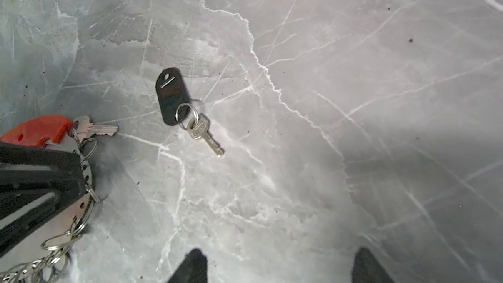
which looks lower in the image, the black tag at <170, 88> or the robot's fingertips In the image, the robot's fingertips appear lower than the black tag at <170, 88>.
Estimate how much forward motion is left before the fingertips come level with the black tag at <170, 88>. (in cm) Around 13.1 cm to go.
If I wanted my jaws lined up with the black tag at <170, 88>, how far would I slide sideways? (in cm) I'd say 7.7 cm left.
